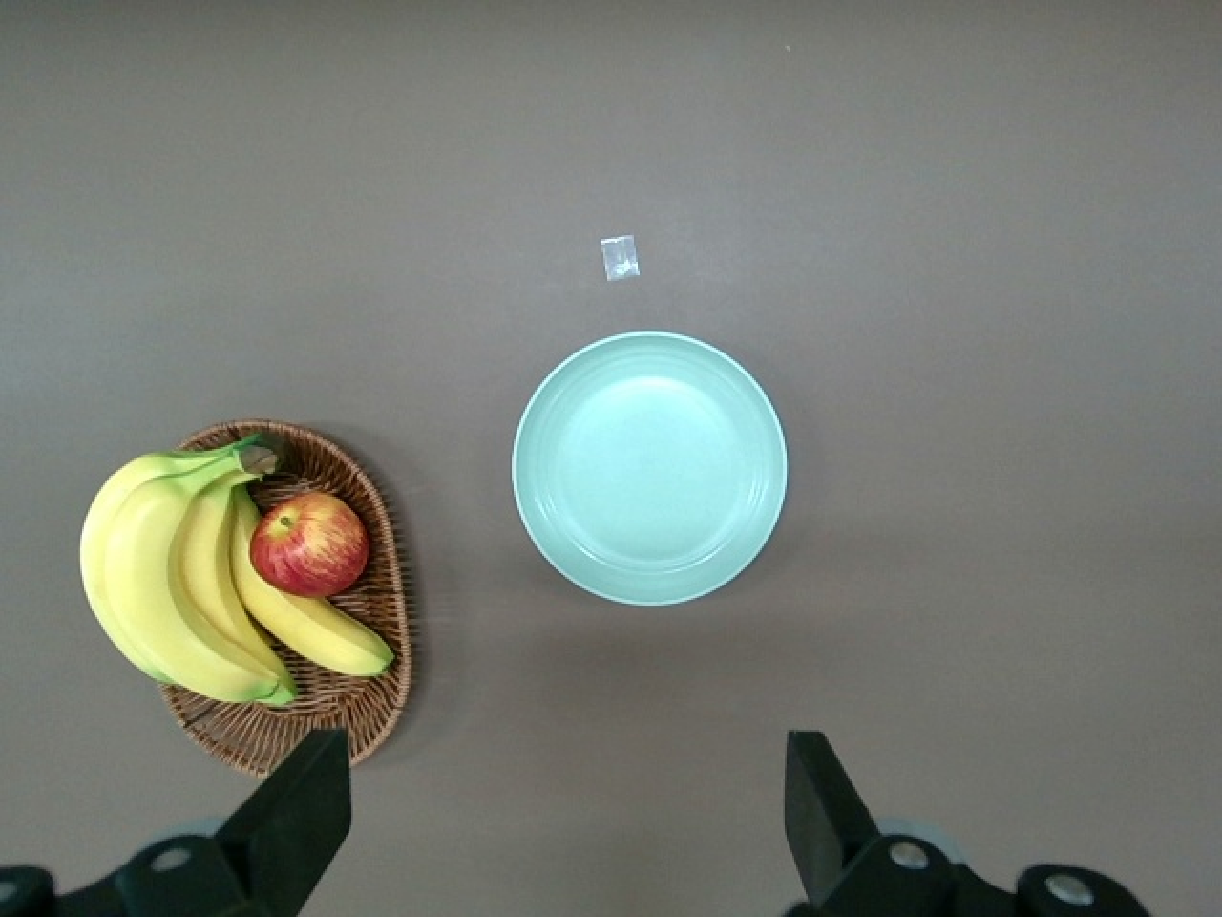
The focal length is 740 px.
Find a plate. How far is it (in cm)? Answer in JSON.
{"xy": [652, 469], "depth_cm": 55.0}
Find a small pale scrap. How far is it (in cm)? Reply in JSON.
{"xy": [621, 266], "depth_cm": 54.1}
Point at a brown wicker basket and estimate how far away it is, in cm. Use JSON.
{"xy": [252, 736], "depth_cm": 58.1}
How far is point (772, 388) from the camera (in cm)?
54.3
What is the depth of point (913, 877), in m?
0.099
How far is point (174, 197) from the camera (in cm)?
55.9
